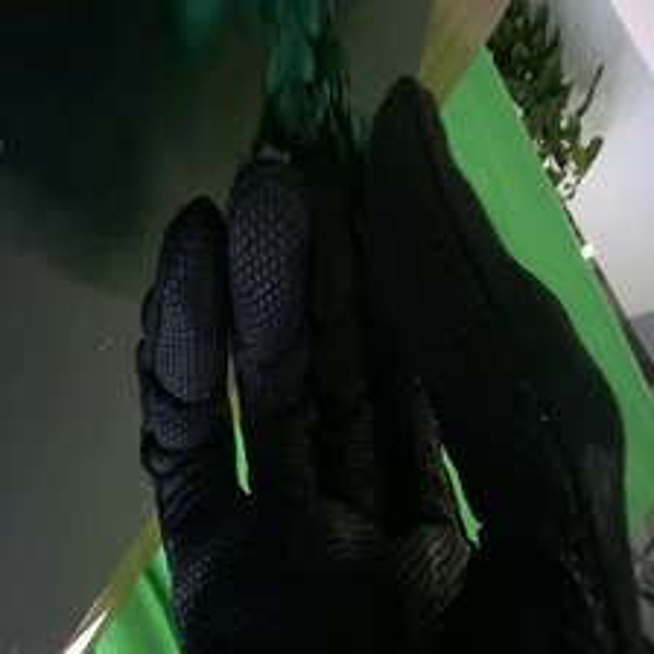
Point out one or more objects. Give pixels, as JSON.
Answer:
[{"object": "green sprig", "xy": [305, 74]}]

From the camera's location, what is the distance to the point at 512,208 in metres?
1.248

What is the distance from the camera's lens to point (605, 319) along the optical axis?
122.2cm

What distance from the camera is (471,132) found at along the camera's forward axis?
1272mm

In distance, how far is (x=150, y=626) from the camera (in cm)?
126.7

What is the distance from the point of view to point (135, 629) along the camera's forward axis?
49.72 inches

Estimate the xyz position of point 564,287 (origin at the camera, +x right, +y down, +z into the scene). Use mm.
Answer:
(881, -79, 1228)

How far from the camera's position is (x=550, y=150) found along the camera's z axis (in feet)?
8.537

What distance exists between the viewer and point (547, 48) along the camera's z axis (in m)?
2.560

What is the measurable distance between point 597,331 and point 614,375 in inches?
4.30

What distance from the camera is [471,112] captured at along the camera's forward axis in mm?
1276

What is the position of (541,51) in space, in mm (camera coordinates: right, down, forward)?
(1661, -1211, 2568)
